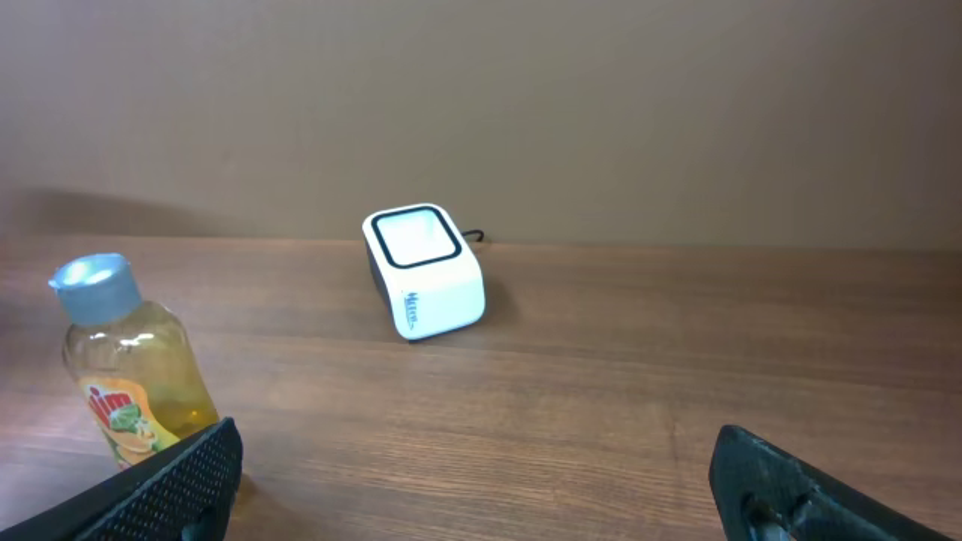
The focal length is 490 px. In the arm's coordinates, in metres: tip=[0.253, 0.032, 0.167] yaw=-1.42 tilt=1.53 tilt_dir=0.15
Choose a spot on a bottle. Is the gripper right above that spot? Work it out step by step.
Bottle: at (128, 355)
Spot straight below the gripper: below the image
Offset right in the image: about -0.178 m
Offset up in the image: about 0.127 m
Image right, in the arm's axes = (cos(yaw), sin(yaw)) = (cos(-1.42), sin(-1.42)) = (0.150, -0.989)
Image up, in the arm's axes = (-sin(yaw), cos(yaw)) = (0.989, 0.150)
Move = offset right * image right + offset up * image up = -0.178 * (0.150, -0.989) + 0.127 * (0.989, 0.150) = (0.099, 0.195) m
Goal = tip + move = (0.253, 0.032) + (0.099, 0.195) = (0.352, 0.227) m
Length of the move = sqrt(0.099^2 + 0.195^2) = 0.219 m
Lined up (within 0.02 m)? 0.219 >= 0.02, so no
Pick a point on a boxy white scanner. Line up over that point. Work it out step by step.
Boxy white scanner: at (426, 271)
Spot straight below the gripper: below the image
Offset right in the image: about -0.051 m
Offset up in the image: about 0.323 m
Image right, in the arm's axes = (cos(yaw), sin(yaw)) = (cos(-1.42), sin(-1.42)) = (0.150, -0.989)
Image up, in the arm's axes = (-sin(yaw), cos(yaw)) = (0.989, 0.150)
Move = offset right * image right + offset up * image up = -0.051 * (0.150, -0.989) + 0.323 * (0.989, 0.150) = (0.312, 0.099) m
Goal = tip + move = (0.253, 0.032) + (0.312, 0.099) = (0.565, 0.131) m
Length of the move = sqrt(0.312^2 + 0.099^2) = 0.327 m
Lined up to begin with (within 0.02 m)? 0.327 >= 0.02, so no
